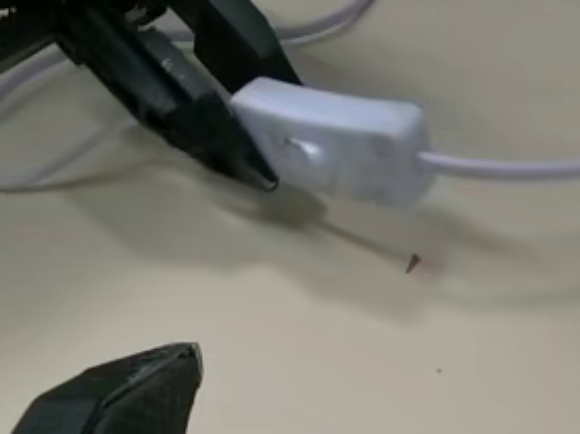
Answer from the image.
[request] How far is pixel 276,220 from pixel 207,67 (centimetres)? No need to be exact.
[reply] 5 centimetres
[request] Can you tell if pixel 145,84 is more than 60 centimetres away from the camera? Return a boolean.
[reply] false
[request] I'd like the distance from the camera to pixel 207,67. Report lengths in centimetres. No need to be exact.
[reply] 27 centimetres
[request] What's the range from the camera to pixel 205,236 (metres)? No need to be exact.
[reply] 0.26 metres
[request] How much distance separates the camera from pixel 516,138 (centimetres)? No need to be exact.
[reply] 26 centimetres
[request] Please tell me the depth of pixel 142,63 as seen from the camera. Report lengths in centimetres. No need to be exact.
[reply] 24 centimetres
